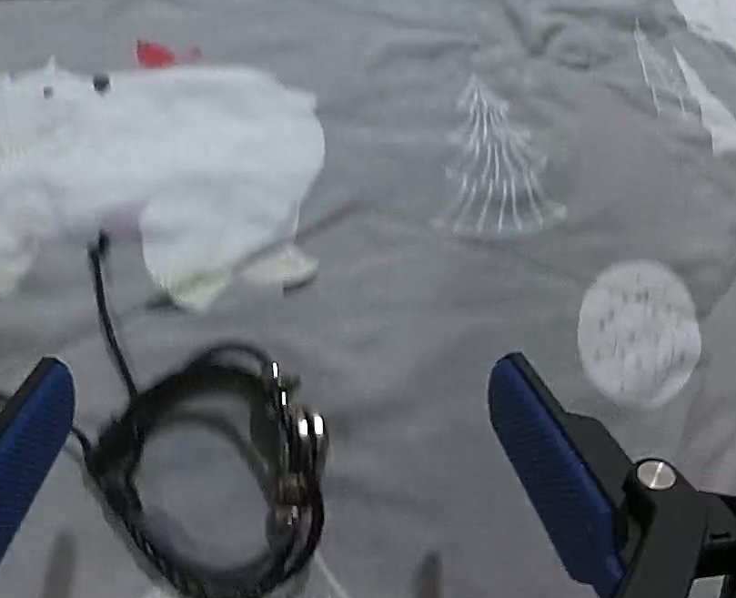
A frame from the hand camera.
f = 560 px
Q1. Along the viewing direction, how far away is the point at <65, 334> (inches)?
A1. 6.1 in

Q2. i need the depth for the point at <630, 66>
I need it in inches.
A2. 10.1 in

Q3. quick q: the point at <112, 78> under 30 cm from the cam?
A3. yes

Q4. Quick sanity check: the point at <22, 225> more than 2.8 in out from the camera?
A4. yes

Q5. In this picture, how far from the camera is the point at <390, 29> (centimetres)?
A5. 23.9 cm

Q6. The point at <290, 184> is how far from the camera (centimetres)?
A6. 19.3 cm

